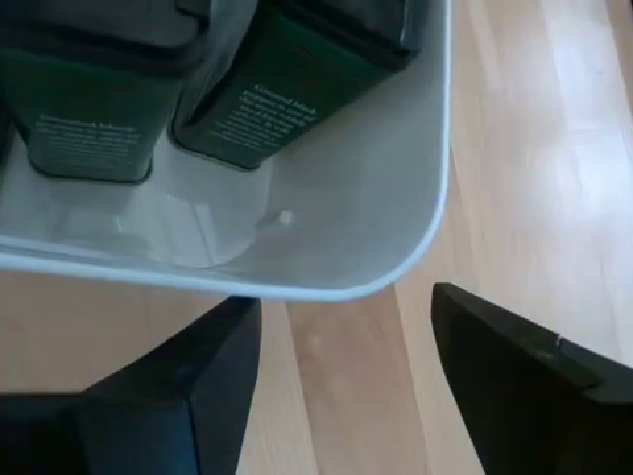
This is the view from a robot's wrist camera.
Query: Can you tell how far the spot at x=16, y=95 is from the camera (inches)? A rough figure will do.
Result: 3 inches
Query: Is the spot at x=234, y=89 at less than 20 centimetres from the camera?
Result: Yes
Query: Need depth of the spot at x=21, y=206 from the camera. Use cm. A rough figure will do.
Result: 11 centimetres
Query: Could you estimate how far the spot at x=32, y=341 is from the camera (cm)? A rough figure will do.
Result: 11 centimetres
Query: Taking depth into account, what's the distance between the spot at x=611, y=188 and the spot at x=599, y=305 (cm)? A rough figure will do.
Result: 7 centimetres
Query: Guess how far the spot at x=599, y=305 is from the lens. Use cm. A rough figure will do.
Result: 23 centimetres
